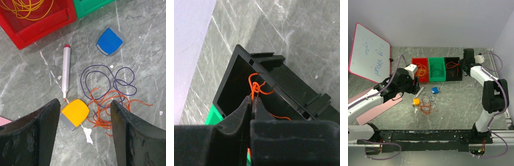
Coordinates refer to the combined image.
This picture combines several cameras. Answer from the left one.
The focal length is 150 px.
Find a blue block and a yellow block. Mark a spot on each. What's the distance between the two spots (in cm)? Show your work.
Blue block: pixel (110, 41), depth: about 30.2 cm
Yellow block: pixel (75, 112), depth: about 28.2 cm
Difference in the image plane: about 15.6 cm
Depth difference = 30.2 - 28.2 = 2.0 cm
Straight-line distance = sqrt(difference in the image plane^2 + depth difference^2) = sqrt(15.6^2 + 2.0^2) = 15.7 cm
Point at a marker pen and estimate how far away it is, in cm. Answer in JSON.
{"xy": [65, 71], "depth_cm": 29.2}
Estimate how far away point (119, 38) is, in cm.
30.6
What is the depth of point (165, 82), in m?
0.352
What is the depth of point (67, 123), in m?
0.278
